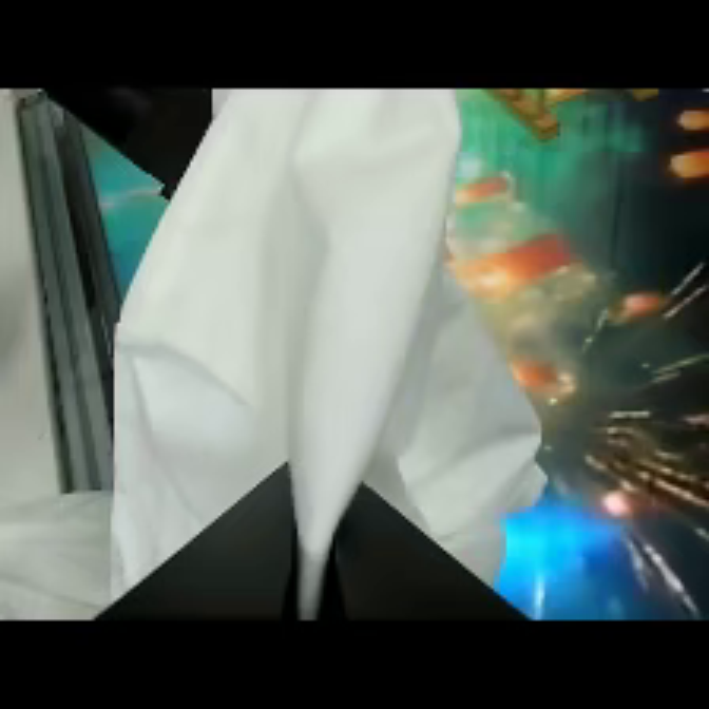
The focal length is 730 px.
Seen from the camera, which is farther off, pixel (49, 280) or pixel (87, 549)? -> Pixel (49, 280).
Is pixel (542, 330) at less than 90 cm from the camera? Answer yes or no. -> Yes.
Determine the distance from pixel (542, 330) to pixel (577, 305). Measure in cm. -> Approx. 3.5 cm.
Could you figure out which of pixel (466, 270) and pixel (580, 384) is farther away? -> Pixel (466, 270).
At what distance from the camera does pixel (555, 527) appear, in cm? -> Approx. 44.6 cm.
